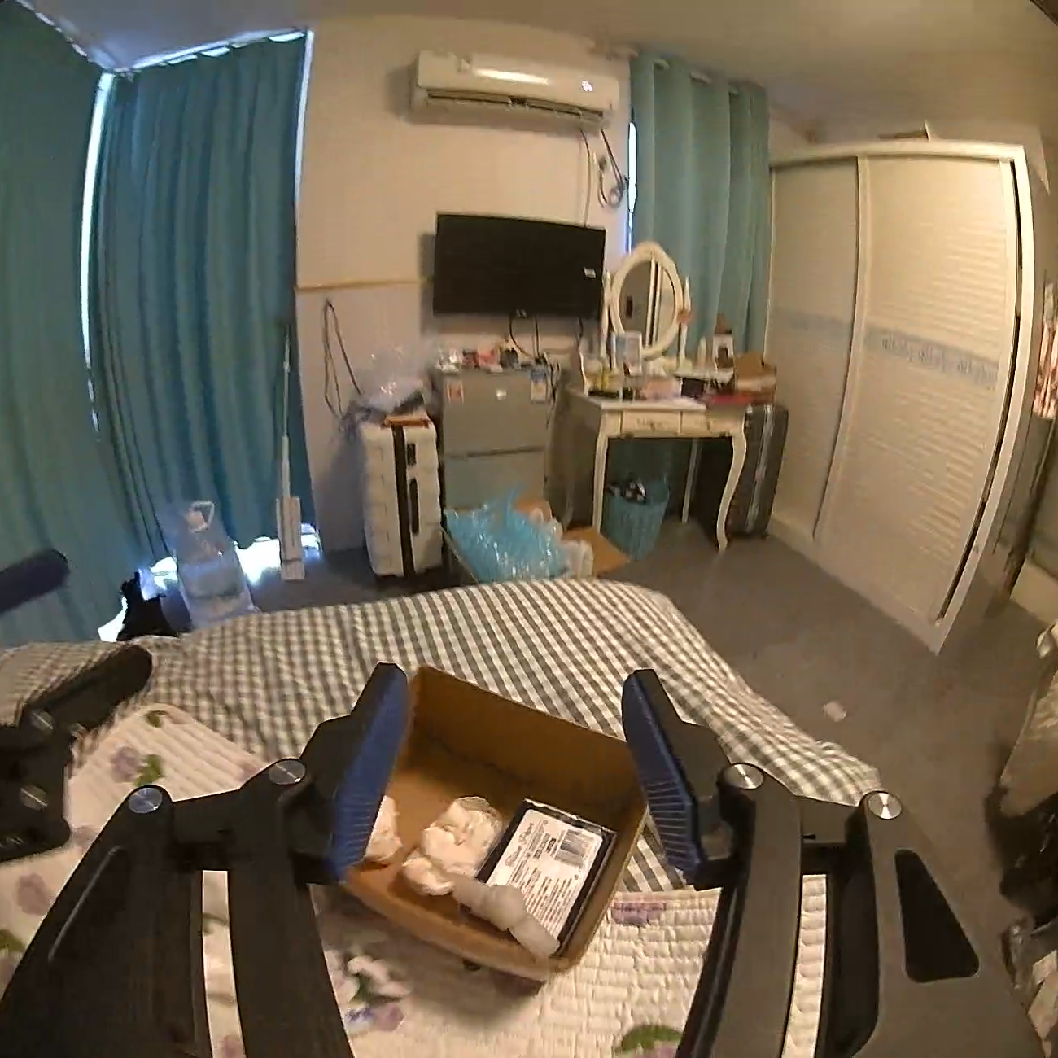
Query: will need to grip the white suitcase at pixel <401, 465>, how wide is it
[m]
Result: roughly 0.276 metres
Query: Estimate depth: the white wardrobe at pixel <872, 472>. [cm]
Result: Roughly 178.1 centimetres from the viewpoint.
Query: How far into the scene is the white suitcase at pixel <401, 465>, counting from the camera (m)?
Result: The camera is 1.694 metres from the white suitcase at pixel <401, 465>.
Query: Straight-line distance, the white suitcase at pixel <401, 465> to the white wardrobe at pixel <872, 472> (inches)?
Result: Estimated: 77.1 inches.
